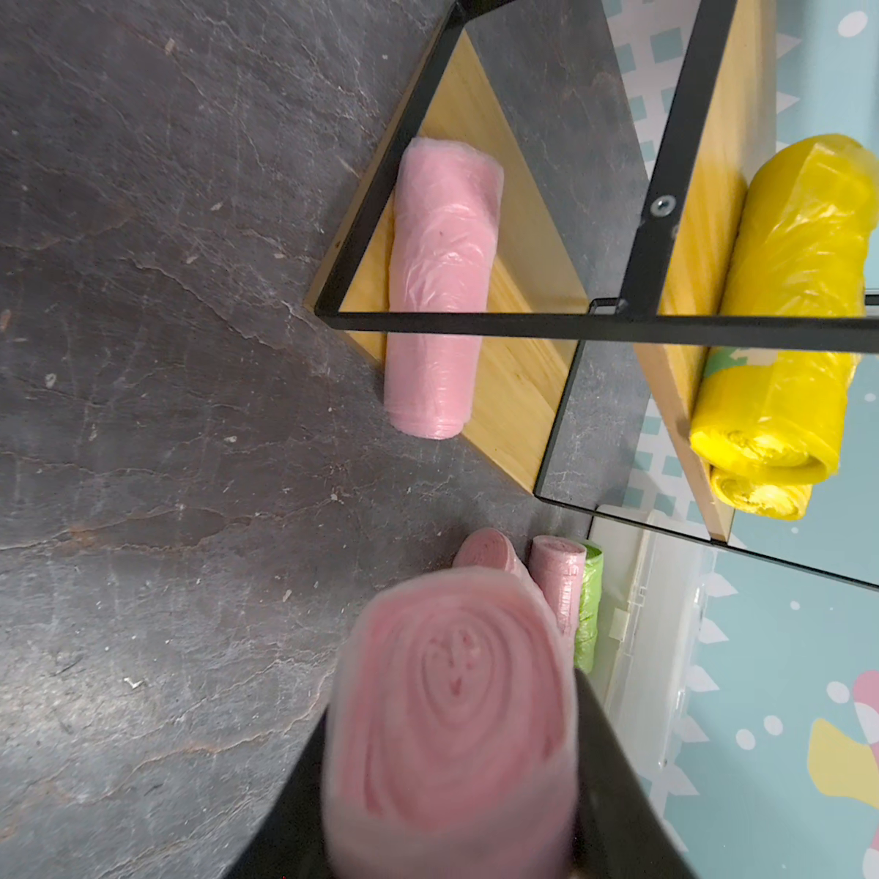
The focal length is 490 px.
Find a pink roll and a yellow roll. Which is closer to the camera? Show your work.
Pink roll: at (452, 709), depth ~ 7.4 cm
Yellow roll: at (779, 502), depth ~ 24.3 cm
Compare the depths: 7.4 < 24.3
Answer: pink roll
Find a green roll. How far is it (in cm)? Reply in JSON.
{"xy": [589, 636], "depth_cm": 53.4}
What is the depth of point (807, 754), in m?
0.581
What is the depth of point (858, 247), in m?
0.194
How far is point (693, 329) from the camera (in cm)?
13.7
